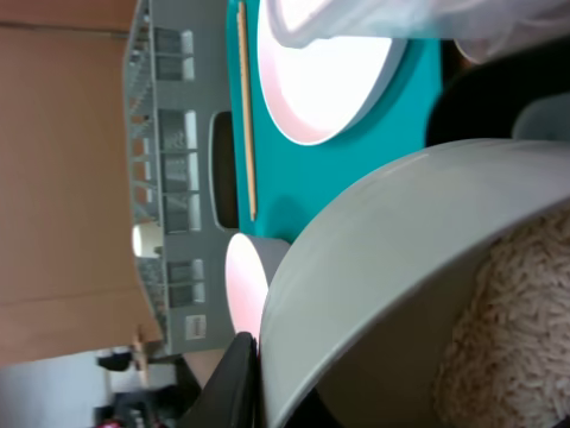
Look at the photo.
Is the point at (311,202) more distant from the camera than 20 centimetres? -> Yes
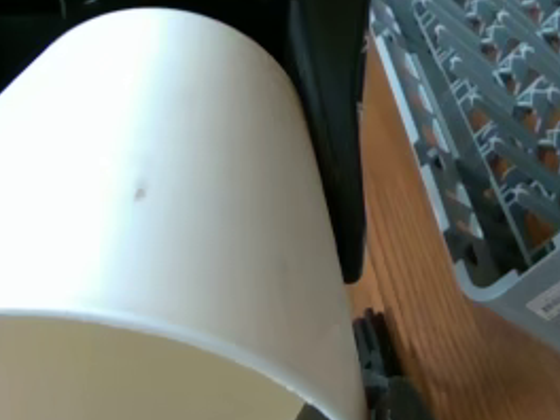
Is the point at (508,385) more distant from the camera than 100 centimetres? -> No
